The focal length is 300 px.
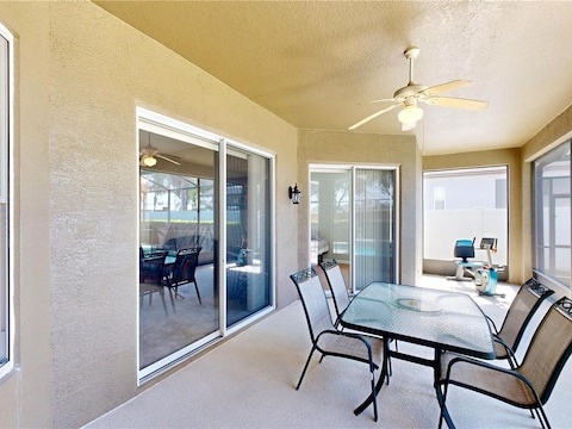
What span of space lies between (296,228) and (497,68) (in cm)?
295

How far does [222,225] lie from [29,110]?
79.9 inches

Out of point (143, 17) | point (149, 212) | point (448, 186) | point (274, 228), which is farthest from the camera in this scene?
point (448, 186)

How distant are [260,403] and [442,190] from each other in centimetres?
833

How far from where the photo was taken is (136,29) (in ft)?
7.03

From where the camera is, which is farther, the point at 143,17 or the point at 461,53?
the point at 461,53

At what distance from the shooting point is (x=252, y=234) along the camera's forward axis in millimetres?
3901

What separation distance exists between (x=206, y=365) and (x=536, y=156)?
254 inches

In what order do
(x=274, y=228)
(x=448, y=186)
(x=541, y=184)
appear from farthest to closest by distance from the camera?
(x=448, y=186), (x=541, y=184), (x=274, y=228)

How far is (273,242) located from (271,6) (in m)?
2.86

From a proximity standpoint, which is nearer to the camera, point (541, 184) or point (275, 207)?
point (275, 207)

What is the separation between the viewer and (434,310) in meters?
2.70

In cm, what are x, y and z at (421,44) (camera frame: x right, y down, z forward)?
(107, -138, 260)

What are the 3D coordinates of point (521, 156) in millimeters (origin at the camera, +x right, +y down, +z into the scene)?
(4511, -1131, 6518)

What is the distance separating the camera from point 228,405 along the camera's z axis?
219cm

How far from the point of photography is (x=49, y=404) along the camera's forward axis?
5.28 feet

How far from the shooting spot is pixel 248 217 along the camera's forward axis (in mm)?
3816

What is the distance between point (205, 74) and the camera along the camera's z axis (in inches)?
113

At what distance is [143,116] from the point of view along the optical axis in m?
2.31

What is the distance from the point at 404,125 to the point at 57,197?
2739 millimetres

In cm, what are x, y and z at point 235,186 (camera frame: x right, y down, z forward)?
(-63, -33, 352)

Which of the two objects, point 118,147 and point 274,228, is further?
point 274,228

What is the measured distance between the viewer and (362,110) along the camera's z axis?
13.4ft
